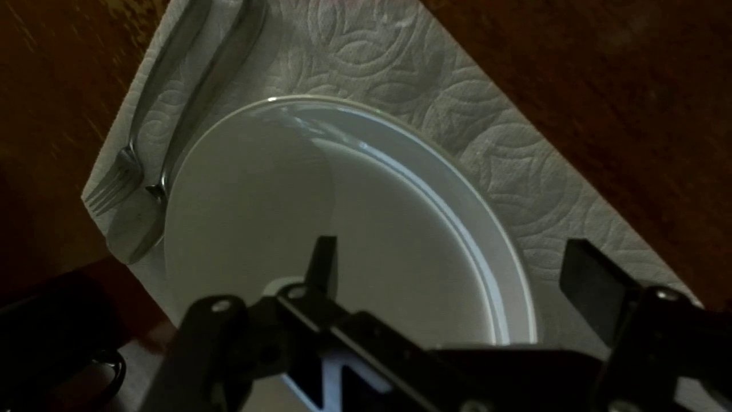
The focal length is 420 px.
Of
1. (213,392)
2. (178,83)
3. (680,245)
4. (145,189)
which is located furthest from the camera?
(145,189)

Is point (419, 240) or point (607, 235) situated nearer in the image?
point (607, 235)

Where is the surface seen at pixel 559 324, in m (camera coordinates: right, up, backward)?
(0.088, -0.054, -0.193)

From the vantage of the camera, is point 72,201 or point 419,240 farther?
point 72,201

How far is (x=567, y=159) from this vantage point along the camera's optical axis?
0.18 metres

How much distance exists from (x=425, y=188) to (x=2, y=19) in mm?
356

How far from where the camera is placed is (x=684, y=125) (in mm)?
157

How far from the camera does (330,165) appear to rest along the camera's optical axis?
21.2cm

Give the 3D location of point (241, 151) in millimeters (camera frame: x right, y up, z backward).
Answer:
(-66, 29, -219)

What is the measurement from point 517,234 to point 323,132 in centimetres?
10.2

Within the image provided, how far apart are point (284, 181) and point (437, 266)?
0.09 metres

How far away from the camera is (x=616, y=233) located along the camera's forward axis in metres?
0.17

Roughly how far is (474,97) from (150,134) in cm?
21.2

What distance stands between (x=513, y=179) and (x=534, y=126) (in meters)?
0.02

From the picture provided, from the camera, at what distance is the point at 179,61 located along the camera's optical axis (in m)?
0.25

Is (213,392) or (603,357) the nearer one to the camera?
(213,392)

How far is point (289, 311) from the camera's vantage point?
0.11 metres

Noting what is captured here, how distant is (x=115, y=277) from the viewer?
347mm

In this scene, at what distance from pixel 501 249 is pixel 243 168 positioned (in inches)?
5.42

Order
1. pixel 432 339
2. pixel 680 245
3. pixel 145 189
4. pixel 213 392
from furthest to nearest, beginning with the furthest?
1. pixel 145 189
2. pixel 432 339
3. pixel 680 245
4. pixel 213 392

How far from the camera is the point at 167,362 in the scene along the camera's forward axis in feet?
0.29

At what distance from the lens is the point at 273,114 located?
0.660 ft

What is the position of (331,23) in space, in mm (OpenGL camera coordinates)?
(-18, 89, -203)
